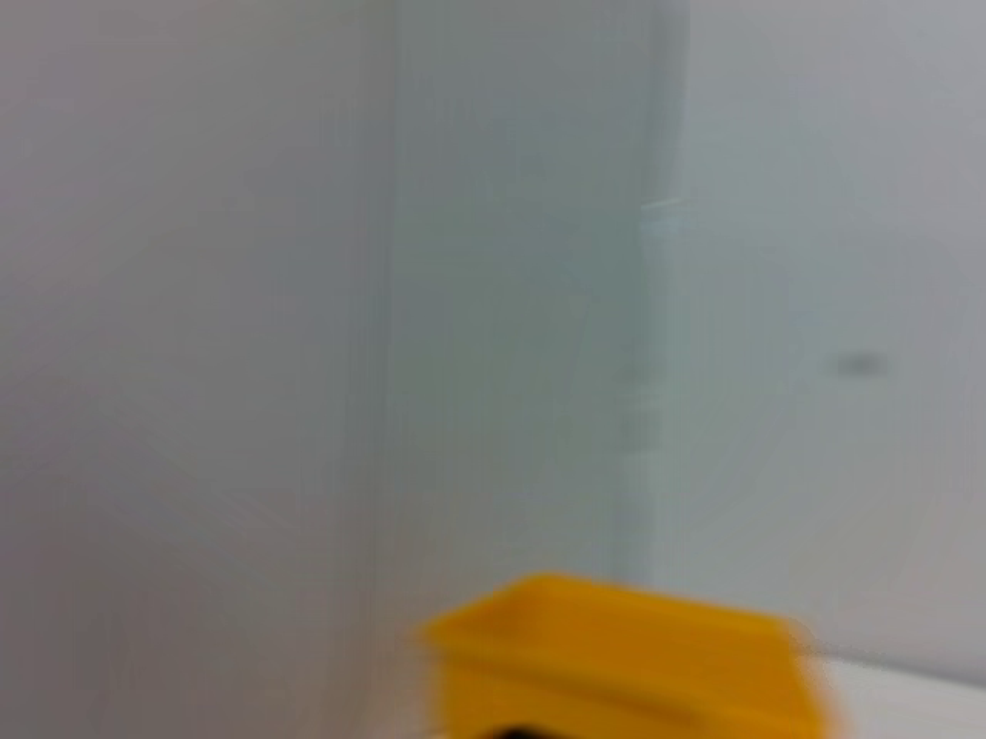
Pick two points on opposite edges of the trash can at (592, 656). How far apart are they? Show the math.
Physical size: about 22.8 cm
Edges: (429, 656), (808, 656)
Apparent size = 808 - 429 = 379 px
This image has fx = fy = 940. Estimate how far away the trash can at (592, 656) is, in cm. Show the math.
Distance from the camera = focal length * physical size / apparent size = 940 * 22.8 / 379 = 56.5 cm
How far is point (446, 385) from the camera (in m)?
0.67
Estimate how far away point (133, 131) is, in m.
0.45
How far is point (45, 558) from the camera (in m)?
0.43
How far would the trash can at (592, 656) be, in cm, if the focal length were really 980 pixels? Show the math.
Distance from the camera = focal length * physical size / apparent size = 980 * 22.8 / 379 = 59.0 cm
